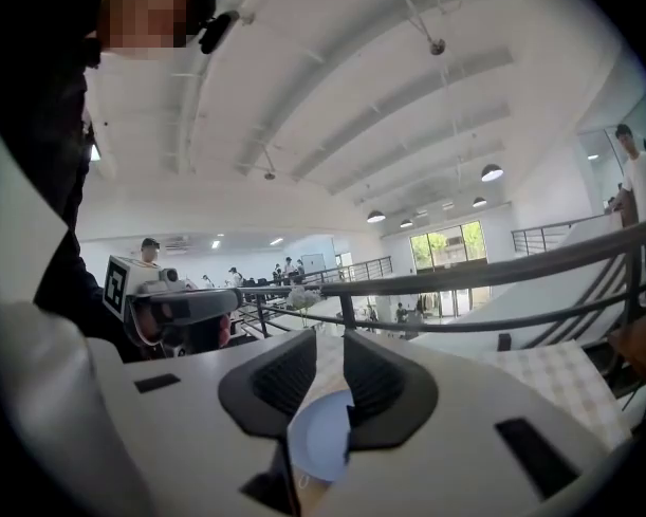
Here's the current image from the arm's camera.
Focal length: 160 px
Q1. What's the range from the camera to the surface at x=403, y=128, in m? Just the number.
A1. 2.69

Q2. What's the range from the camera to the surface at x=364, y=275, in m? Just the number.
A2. 6.19

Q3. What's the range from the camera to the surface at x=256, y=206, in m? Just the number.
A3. 3.65

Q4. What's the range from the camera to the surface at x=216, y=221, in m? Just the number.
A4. 3.01

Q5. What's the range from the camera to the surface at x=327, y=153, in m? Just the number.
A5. 3.29

